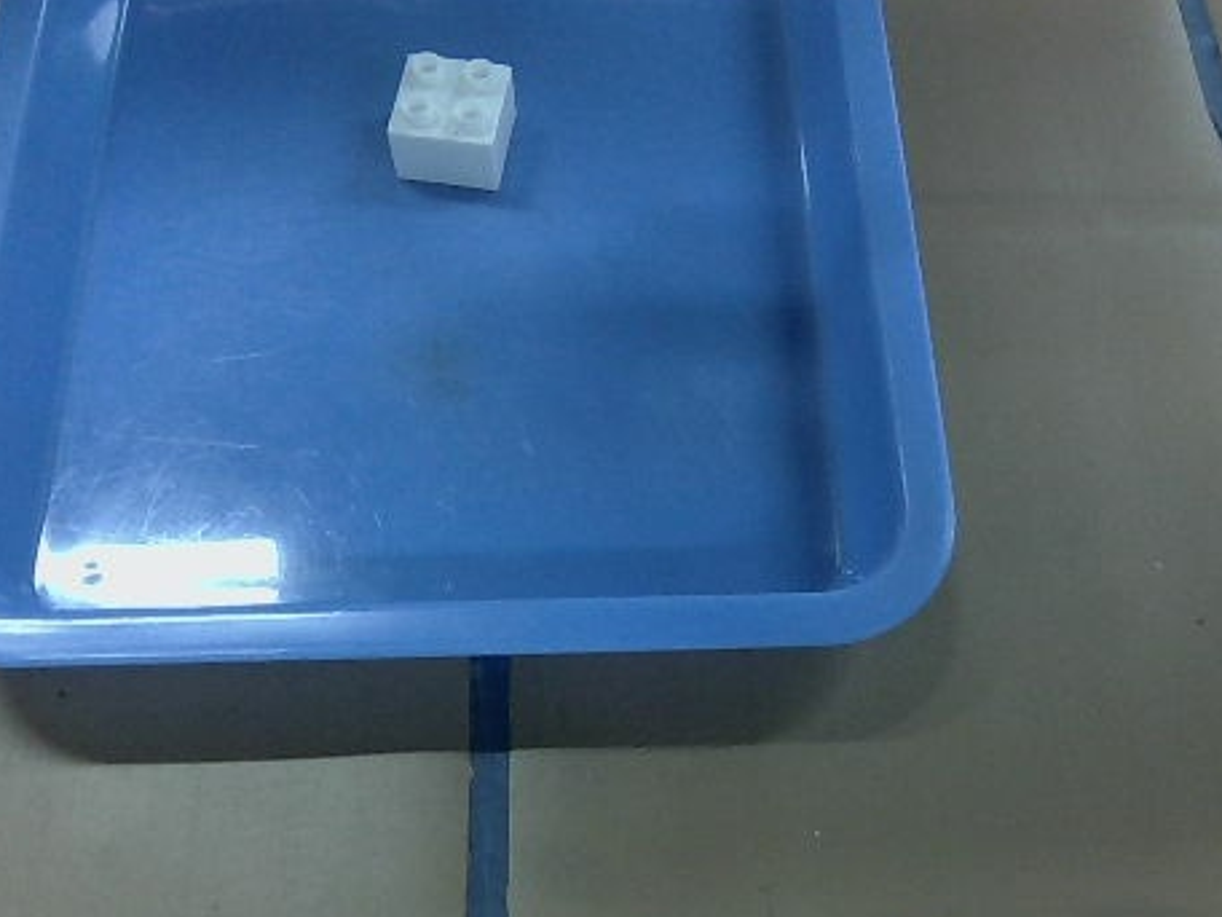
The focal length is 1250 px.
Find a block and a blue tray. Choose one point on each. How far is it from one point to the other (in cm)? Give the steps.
Block: at (454, 113), depth ≈ 37.3 cm
Blue tray: at (263, 398), depth ≈ 35.5 cm
Offset in the image plane ≈ 10.2 cm
Depth offset = 37.3 − 35.5 = 1.8 cm
Distance = √(offset in the image plane² + depth offset²) = √(10.2² + 1.8²) = 10.4 cm
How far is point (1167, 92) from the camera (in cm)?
41.5
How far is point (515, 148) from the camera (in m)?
0.40
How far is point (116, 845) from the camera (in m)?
0.30
